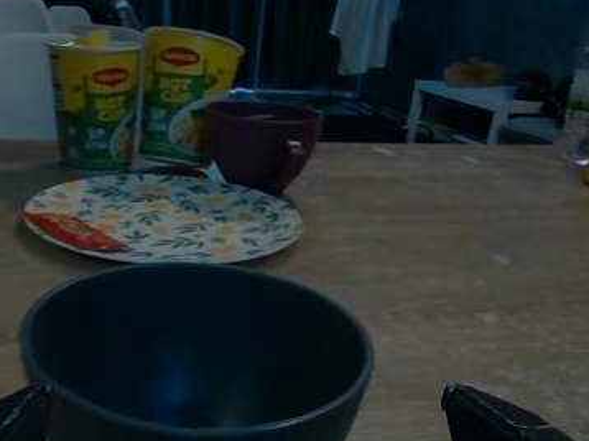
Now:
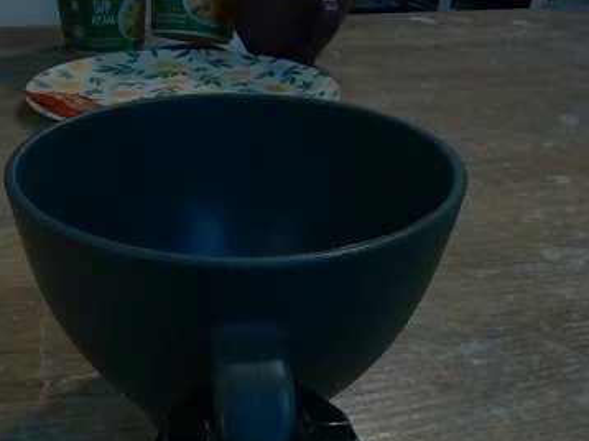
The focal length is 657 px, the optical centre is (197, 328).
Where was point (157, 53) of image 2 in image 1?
[143, 177]
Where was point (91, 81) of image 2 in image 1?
[82, 202]
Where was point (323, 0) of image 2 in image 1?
[290, 145]
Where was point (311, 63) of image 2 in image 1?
[280, 194]
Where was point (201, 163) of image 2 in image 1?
[175, 316]
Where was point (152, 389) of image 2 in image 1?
out of view
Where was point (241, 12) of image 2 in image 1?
[219, 147]
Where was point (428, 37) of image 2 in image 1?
[386, 169]
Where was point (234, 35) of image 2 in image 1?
[212, 163]
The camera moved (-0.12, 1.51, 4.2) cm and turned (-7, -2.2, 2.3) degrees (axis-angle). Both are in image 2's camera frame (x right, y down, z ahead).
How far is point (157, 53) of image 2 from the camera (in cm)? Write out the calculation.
Match in image 1: (143, 177)
Lens distortion: small
Corrected for the turn = (143, 177) rotated by (7, 2.2, -2.3) degrees = (159, 92)
Disparity in y = 92 - 53 = 39 px
Pixels from centre = 92 - 328 = -236 px
Depth = (focal length * move down - pixels from centre * move ahead) / disparity = (657 * 1.51 - (-236) * 4.2) / 39 = (992.07 - (-991.2)) / 39 = 1983.27 / 39 = 50.9 cm
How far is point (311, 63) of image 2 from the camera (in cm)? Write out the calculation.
Match in image 1: (280, 194)
Lens distortion: small
Corrected for the turn = (280, 194) rotated by (7, 2.2, -2.3) degrees = (302, 103)
Disparity in y = 103 - 63 = 40 px
Pixels from centre = 103 - 328 = -225 px
Depth = (focal length * move down - pixels from centre * move ahead) / disparity = (657 * 1.51 - (-225) * 4.2) / 40 = (992.07 - (-945)) / 40 = 1937.07 / 40 = 48.4 cm
